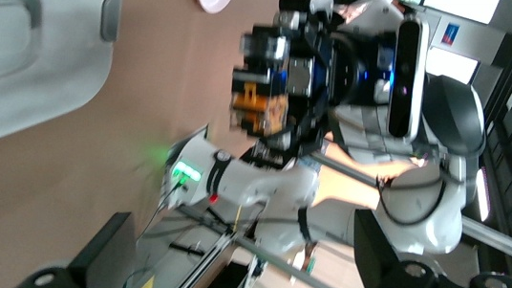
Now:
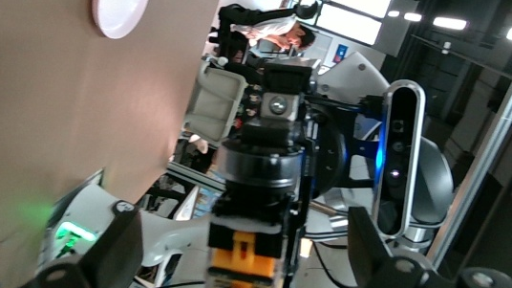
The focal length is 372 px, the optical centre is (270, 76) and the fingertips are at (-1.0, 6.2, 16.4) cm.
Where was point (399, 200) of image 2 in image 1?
[408, 112]
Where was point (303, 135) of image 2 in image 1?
[304, 41]
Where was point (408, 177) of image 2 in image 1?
[413, 92]
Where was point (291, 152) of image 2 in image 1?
[279, 37]
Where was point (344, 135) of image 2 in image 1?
[364, 61]
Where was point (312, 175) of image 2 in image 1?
[327, 85]
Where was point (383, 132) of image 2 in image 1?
[393, 57]
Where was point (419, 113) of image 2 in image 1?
[422, 41]
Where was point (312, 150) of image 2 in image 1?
[324, 63]
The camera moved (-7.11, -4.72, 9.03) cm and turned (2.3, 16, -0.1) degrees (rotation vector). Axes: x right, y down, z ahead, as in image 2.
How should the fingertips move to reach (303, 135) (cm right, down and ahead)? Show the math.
Match in image 1: (304, 41)
Lens distortion: small
Corrected for the turn = (304, 41) rotated by (-2.3, -16, 0.1) degrees = (199, 56)
Parallax in x = 199 - 303 = -104 px
Pixels from centre = 199 - 270 = -71 px
Depth = (focal length * move right - pixels from centre * move ahead) / parallax = (372 * (-7.11) - (-71) * 9.03) / (-104) = (-2644.92 - (-641.13)) / (-104) = -2003.79 / (-104) = 19.3 cm
Right of the camera = (x - centre x) * depth / focal length = (303 - 270) * 19.3 / 372 = 1.7 cm
Down from the camera = (y - centre y) * depth / focal length = (135 - 76) * 19.3 / 372 = 3.1 cm
Offset = (right, down, depth) - fingertips = (1.7, 3.1, 19.3) - (-1.0, 6.2, 16.4) = (2.7, -3.1, 2.9) cm
Between the fingers? no
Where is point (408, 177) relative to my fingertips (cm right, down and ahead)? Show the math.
Match in image 1: (413, 92)
Lens distortion: small
Corrected for the turn = (413, 92) rotated by (-2.3, -16, 0.1) degrees = (303, 106)
Parallax in x = 303 - 408 = -105 px
Pixels from centre = 303 - 270 = 33 px
Depth = (focal length * move right - pixels from centre * move ahead) / parallax = (372 * (-7.11) - 33 * 9.03) / (-105) = (-2644.92 - 297.99) / (-105) = -2942.91 / (-105) = 28.0 cm
Right of the camera = (x - centre x) * depth / focal length = (408 - 270) * 28.0 / 372 = 10.4 cm
Down from the camera = (y - centre y) * depth / focal length = (177 - 76) * 28.0 / 372 = 7.6 cm
Offset = (right, down, depth) - fingertips = (10.4, 7.6, 28.0) - (-1.0, 6.2, 16.4) = (11.4, 1.4, 11.6) cm
Between the fingers? no
